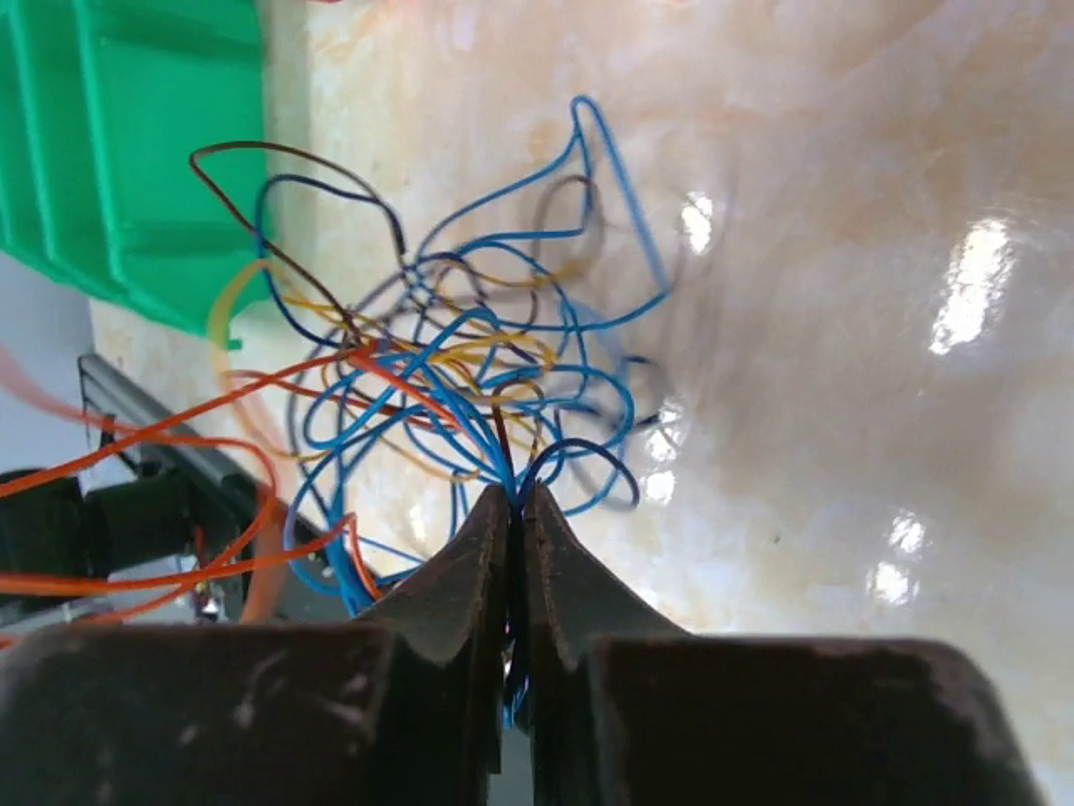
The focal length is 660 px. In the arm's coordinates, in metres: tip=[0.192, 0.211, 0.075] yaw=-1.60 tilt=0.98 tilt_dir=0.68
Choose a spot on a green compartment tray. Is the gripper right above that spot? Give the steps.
Green compartment tray: at (118, 88)
Spot straight below the gripper: (681, 447)
Gap right in the picture ≈ -0.238 m
Gap up in the picture ≈ 0.129 m
Picture right, in the arm's axes = (cos(yaw), sin(yaw)) = (cos(-1.60), sin(-1.60)) = (-0.029, -1.000)
Picture up, in the arm's axes = (-sin(yaw), cos(yaw)) = (1.000, -0.029)
Move = gap right × picture right + gap up × picture up = -0.238 × (-0.029, -1.000) + 0.129 × (1.000, -0.029) = (0.136, 0.234) m
New position = tip + move = (0.192, 0.211) + (0.136, 0.234) = (0.328, 0.445) m
Distance to move = √(0.136² + 0.234²) = 0.271 m
Lined up (within 0.02 m)? 0.271 ≥ 0.02, so no
